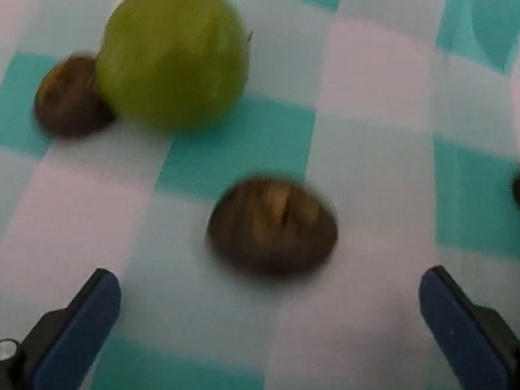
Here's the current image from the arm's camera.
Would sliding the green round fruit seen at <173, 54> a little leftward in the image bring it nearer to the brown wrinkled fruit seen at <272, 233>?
No
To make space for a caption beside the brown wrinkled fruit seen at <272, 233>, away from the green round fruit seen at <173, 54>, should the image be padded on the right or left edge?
Right
